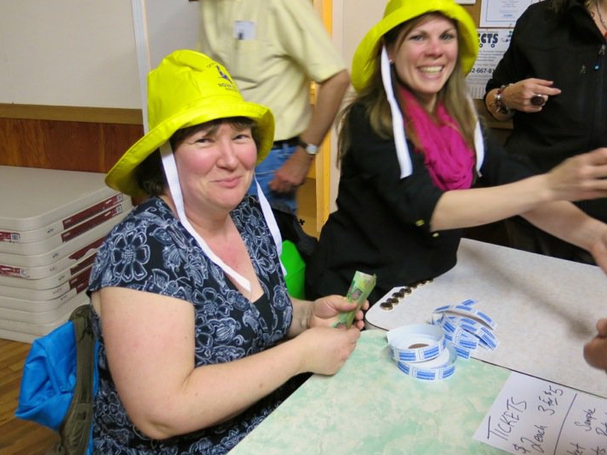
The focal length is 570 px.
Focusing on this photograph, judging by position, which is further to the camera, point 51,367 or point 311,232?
point 311,232

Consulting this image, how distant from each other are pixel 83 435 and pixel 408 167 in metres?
0.86

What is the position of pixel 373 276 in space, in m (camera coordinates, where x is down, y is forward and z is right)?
(0.10, 1.17, 0.14)

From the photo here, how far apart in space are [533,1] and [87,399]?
6.65 ft

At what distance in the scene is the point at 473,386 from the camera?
100 cm

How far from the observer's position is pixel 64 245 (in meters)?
2.62

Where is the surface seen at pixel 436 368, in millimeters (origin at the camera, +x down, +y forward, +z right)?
(251, 1007, 237)

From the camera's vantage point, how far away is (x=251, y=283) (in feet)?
3.89

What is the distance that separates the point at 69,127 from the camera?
3.13 metres

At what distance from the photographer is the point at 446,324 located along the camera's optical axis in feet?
3.72

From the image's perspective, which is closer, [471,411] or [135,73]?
[471,411]

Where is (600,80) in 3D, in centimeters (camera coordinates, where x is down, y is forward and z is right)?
(-44, 166, 88)

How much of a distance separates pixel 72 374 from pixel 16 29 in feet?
8.36

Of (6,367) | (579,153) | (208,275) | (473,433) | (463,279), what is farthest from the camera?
(6,367)

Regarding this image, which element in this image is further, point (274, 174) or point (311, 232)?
point (311, 232)

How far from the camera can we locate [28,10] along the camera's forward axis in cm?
292

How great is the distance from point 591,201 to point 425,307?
80cm

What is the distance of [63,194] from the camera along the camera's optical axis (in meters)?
2.75

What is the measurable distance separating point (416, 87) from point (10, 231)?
1.94 metres

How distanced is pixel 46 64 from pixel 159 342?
8.43 feet

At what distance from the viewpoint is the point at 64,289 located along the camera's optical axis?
2.65 meters

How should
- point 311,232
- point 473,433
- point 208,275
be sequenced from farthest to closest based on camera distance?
point 311,232 → point 208,275 → point 473,433

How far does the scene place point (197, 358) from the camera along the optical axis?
3.40 feet
